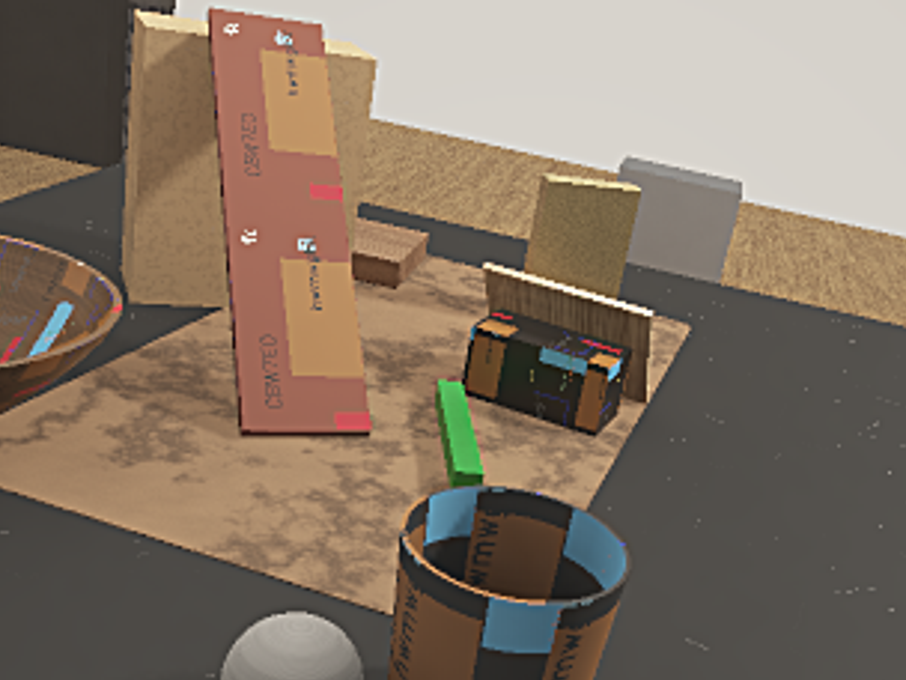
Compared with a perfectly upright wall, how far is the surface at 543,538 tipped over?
4°
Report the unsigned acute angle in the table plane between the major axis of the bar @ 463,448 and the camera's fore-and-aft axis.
8°
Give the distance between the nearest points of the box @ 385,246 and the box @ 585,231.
0.085 m
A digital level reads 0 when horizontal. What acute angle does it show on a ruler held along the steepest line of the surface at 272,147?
41°
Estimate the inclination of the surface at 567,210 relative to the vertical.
0°
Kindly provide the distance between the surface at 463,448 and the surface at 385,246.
0.305 m
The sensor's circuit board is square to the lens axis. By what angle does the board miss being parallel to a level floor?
71°
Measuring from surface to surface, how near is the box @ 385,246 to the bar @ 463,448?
0.188 m
